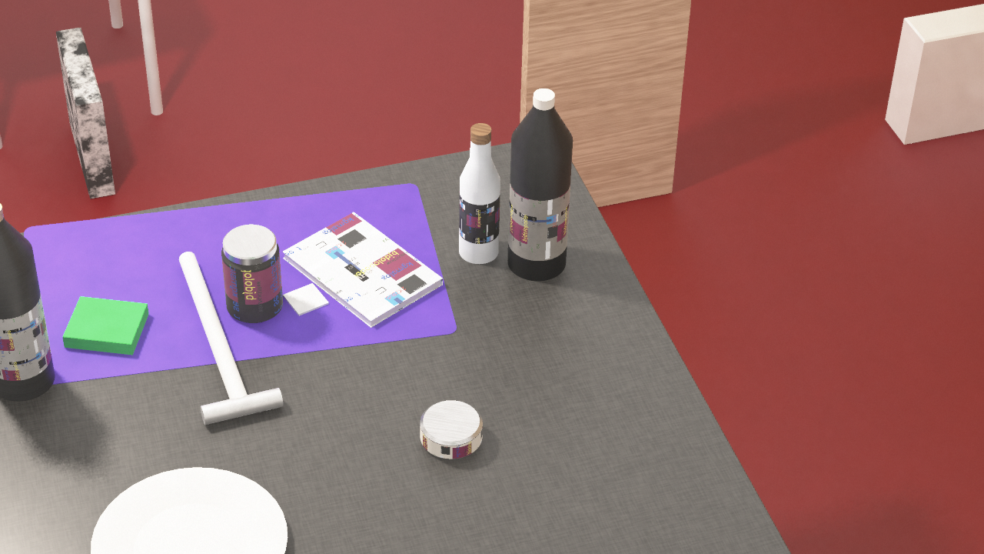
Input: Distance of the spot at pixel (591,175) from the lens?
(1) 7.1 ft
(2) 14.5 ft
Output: (2) 14.5 ft
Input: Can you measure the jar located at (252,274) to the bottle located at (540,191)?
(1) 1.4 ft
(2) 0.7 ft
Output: (1) 1.4 ft
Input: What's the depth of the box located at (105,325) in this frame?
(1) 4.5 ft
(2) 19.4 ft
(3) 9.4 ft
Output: (3) 9.4 ft
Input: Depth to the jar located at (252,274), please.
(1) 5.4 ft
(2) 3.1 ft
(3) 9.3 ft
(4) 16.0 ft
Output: (3) 9.3 ft
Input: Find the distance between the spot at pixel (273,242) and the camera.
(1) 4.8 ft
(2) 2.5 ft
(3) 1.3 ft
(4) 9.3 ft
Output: (4) 9.3 ft
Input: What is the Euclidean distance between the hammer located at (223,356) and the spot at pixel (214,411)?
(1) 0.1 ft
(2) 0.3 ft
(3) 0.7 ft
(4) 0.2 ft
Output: (2) 0.3 ft
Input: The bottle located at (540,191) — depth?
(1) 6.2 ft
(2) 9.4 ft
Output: (2) 9.4 ft
